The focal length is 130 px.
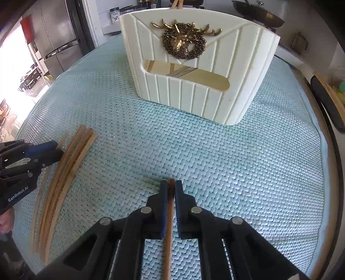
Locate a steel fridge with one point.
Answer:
[58,43]

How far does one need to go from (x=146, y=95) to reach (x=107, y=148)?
8.8cm

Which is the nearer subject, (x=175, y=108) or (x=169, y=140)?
(x=169, y=140)

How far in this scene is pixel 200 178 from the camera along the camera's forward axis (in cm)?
12.9

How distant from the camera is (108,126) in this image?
0.535 ft

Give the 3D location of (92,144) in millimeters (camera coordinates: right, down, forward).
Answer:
(-101, -6, 151)

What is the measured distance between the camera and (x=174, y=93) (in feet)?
0.478

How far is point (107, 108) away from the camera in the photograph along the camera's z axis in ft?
0.590

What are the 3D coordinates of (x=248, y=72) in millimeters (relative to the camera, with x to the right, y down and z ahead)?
(65, -64, 84)

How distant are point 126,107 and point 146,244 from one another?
6.82 inches

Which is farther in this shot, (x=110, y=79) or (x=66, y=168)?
(x=110, y=79)

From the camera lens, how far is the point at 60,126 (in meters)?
0.172

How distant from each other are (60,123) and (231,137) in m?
0.274

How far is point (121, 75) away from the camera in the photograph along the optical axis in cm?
21.9

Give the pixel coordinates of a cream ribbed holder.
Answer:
(193, 101)

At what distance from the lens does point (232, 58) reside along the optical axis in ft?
0.259

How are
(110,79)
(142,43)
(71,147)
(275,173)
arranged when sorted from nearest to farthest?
(142,43)
(275,173)
(71,147)
(110,79)

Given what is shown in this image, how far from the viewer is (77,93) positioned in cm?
21.0

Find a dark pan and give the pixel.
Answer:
[259, 17]

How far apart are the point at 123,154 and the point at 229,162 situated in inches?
4.63
